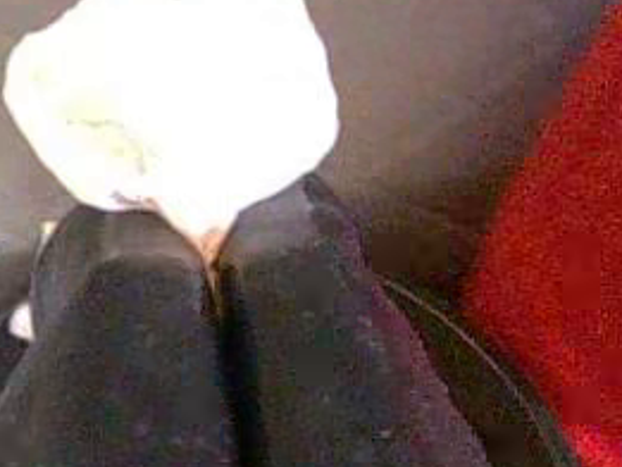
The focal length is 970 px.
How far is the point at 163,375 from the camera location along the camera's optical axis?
6.0 centimetres

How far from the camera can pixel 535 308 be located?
0.340m

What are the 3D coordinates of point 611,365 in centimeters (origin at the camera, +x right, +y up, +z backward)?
(9.7, -4.4, -32.8)

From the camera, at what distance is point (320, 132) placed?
88 mm

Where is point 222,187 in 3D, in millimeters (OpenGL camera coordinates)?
(-8, 4, -82)

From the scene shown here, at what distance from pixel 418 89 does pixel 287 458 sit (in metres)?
0.325

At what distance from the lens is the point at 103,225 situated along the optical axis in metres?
0.079

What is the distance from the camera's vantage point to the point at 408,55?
1.173 feet

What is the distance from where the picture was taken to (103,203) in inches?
3.20

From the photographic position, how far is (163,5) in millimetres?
82

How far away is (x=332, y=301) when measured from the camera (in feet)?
0.230

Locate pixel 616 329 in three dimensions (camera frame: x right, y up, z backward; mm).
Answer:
(94, -31, -313)

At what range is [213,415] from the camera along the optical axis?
0.059 m
